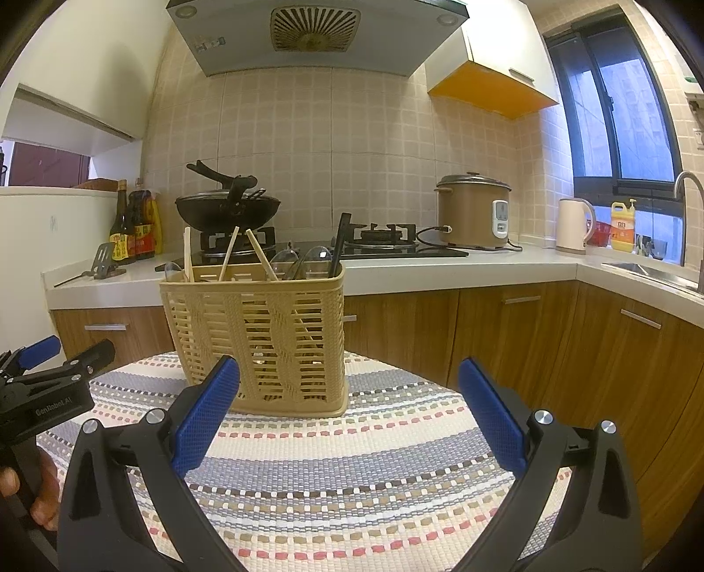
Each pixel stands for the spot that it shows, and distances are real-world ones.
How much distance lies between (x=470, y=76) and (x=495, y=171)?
503 mm

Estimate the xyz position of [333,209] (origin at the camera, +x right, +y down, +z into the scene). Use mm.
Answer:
(-65, -300, 1012)

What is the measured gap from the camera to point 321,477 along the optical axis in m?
0.182

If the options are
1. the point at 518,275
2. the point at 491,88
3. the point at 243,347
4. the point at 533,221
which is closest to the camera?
the point at 243,347

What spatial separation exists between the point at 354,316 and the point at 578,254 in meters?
0.992

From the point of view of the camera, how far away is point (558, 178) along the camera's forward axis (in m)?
0.968

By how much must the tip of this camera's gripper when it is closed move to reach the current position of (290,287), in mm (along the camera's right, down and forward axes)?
(-49, -36, 85)

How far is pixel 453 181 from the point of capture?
0.786 meters

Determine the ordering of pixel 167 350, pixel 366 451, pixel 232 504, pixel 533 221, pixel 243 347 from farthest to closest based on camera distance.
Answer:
pixel 533 221, pixel 167 350, pixel 243 347, pixel 366 451, pixel 232 504

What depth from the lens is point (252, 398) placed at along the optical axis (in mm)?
249

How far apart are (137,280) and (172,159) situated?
0.722 m

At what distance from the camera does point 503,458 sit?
0.062 metres

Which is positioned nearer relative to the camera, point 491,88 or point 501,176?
point 491,88

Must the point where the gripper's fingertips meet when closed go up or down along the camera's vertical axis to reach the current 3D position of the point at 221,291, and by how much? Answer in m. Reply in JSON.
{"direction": "up", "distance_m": 0.033}

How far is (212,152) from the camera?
0.861m

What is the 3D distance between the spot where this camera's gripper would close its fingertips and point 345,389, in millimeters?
186

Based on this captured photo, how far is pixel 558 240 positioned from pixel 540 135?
1.717ft

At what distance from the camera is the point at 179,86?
2.417 feet

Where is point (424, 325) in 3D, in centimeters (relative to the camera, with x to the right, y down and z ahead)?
(15.2, 7.9, 53.6)

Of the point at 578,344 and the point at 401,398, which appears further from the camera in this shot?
the point at 578,344

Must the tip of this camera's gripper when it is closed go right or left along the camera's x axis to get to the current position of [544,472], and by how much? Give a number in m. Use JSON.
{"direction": "right", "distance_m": 0.046}

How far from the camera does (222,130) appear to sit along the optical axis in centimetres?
84.6

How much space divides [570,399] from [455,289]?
2.080 ft

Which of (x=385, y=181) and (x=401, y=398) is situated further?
(x=385, y=181)

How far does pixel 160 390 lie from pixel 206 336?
14.3cm

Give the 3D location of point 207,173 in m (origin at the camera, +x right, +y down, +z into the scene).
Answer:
(-0.380, -0.302, 0.603)

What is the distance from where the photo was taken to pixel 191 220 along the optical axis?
607 millimetres
